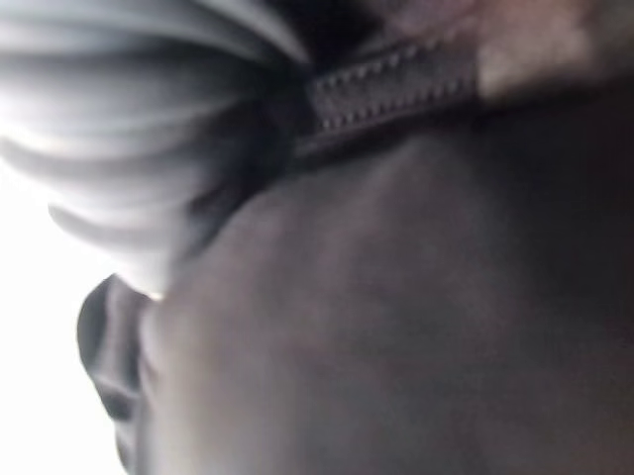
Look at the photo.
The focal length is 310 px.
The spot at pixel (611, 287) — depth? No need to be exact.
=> Roughly 3 in.
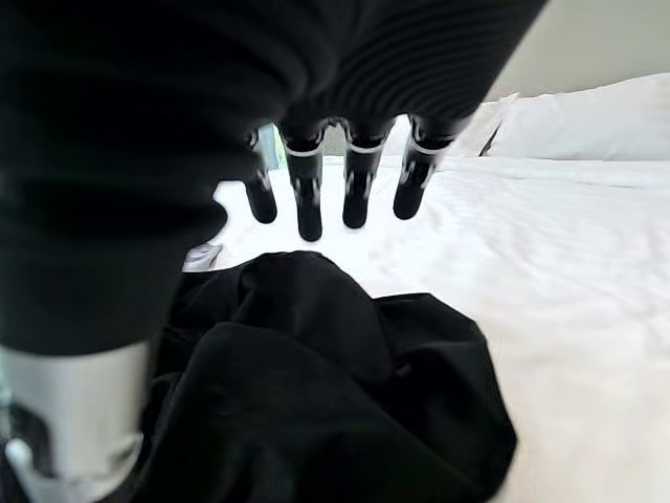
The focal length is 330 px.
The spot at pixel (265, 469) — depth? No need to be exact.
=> Roughly 5 in.
